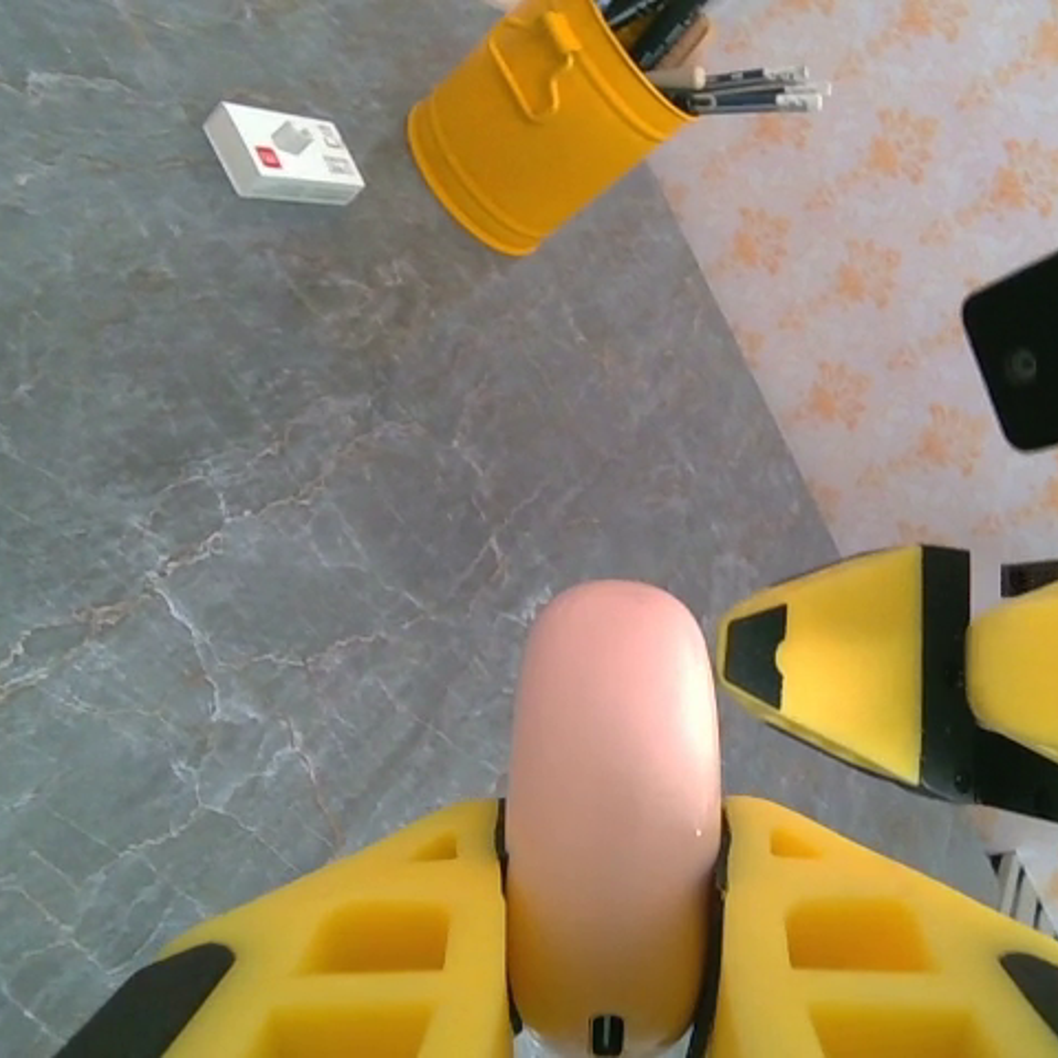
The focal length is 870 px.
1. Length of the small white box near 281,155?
5.7cm.
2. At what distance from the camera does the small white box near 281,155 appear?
32.3cm.
